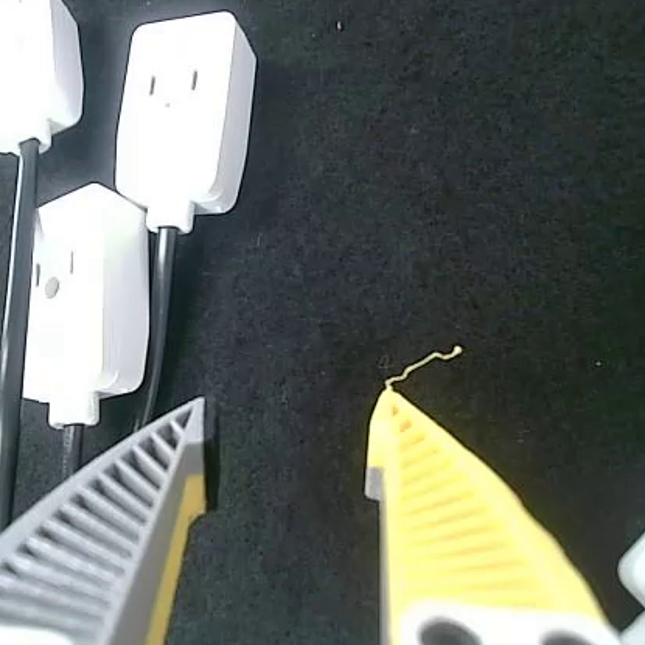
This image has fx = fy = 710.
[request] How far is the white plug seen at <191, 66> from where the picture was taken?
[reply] 176 millimetres
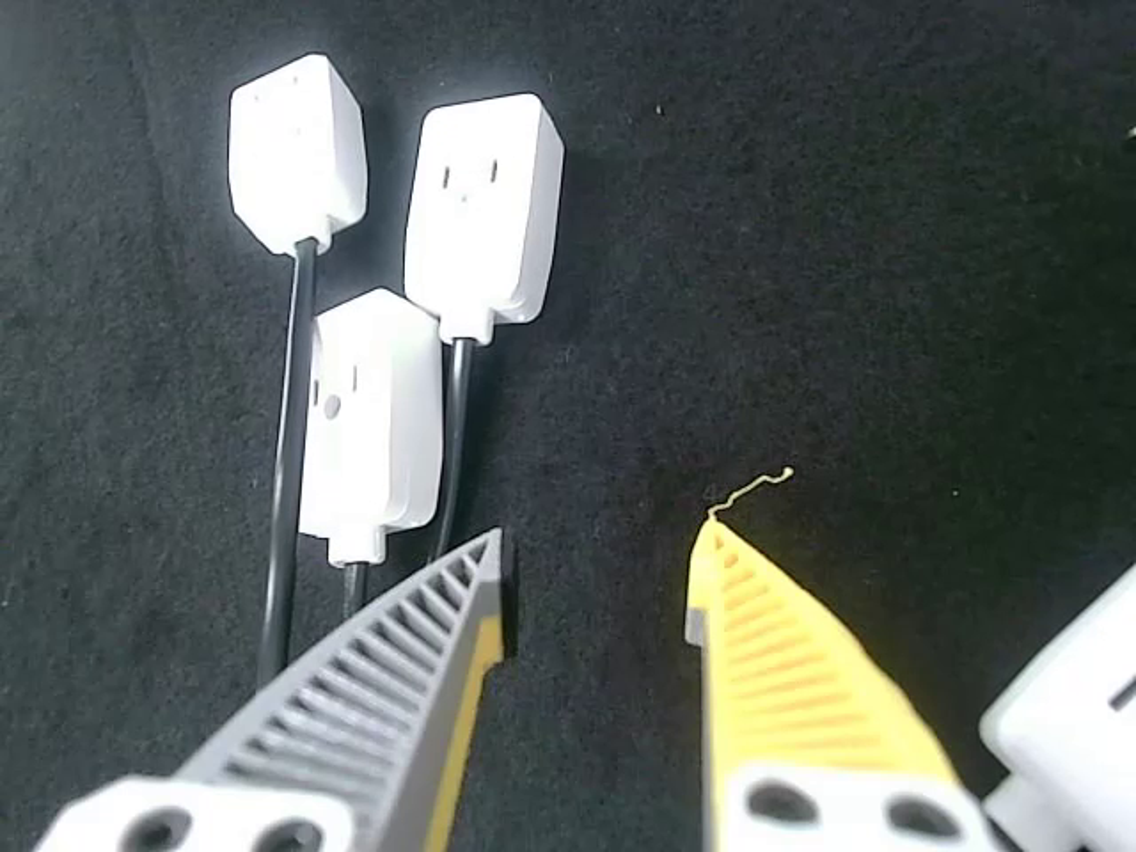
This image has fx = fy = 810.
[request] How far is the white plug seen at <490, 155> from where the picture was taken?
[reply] 177 millimetres
